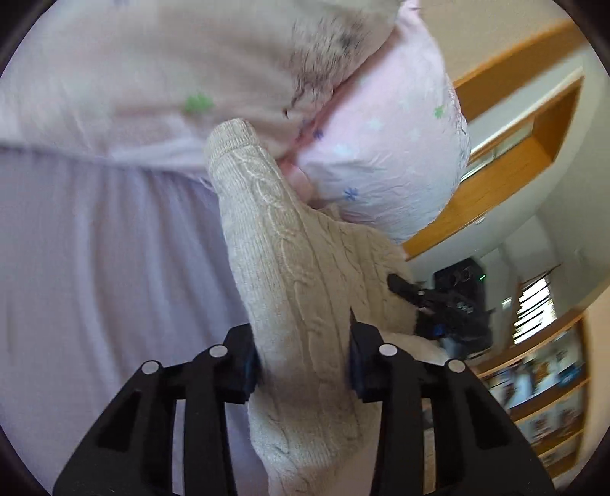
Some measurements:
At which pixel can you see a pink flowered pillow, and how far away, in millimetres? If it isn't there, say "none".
[389, 152], 276 mm
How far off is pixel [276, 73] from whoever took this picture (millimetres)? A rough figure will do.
155 mm, roughly.
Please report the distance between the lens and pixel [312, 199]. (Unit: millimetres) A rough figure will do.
Roughly 310 mm from the viewpoint.
